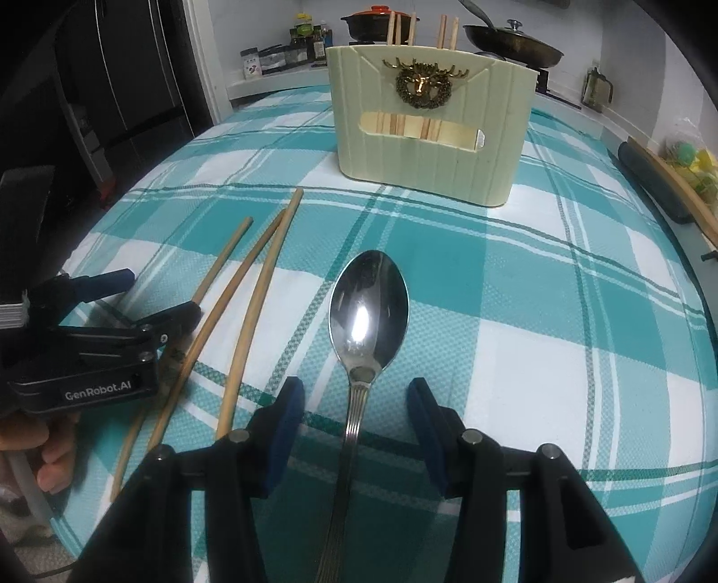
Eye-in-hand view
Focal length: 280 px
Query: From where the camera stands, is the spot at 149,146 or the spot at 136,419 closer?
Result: the spot at 136,419
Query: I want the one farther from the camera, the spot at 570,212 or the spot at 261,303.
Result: the spot at 570,212
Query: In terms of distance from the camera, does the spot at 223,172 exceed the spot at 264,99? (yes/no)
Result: no
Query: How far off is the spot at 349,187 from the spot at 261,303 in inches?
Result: 5.2 inches
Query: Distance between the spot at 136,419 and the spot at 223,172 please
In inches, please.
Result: 10.9 inches
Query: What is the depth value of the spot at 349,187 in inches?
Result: 8.7 inches
